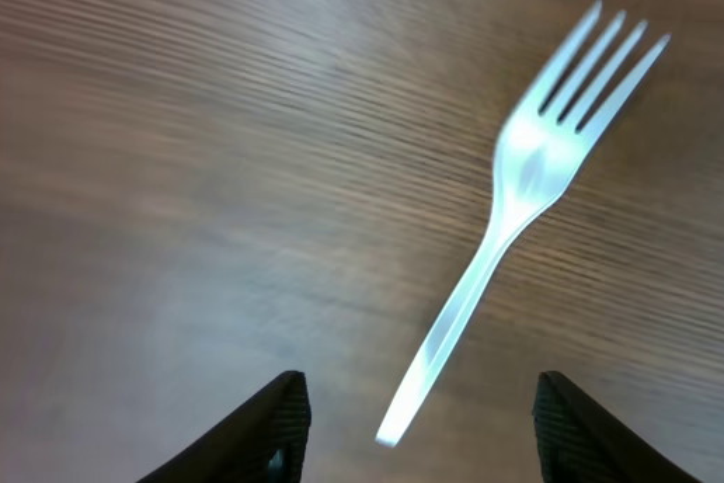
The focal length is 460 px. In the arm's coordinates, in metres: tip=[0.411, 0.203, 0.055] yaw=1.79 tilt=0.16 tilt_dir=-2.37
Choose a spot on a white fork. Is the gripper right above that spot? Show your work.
White fork: at (542, 152)
Spot straight below the gripper: (440, 266)
Error right in the picture ≈ 0.032 m
Error up in the picture ≈ 0.041 m
Picture right, in the arm's axes = (cos(yaw), sin(yaw)) = (cos(1.79), sin(1.79)) = (-0.217, 0.976)
Picture up, in the arm's axes = (-sin(yaw), cos(yaw)) = (-0.976, -0.217)
Move = error right × picture right + error up × picture up = 0.032 × (-0.217, 0.976) + 0.041 × (-0.976, -0.217) = (-0.047, 0.022) m
Goal = tip + move = (0.411, 0.203) + (-0.047, 0.022) = (0.364, 0.225) m
Distance to move = √((-0.047)² + 0.022²) = 0.052 m
Lined up (within 0.02 m)? 0.052 ≥ 0.02, so no
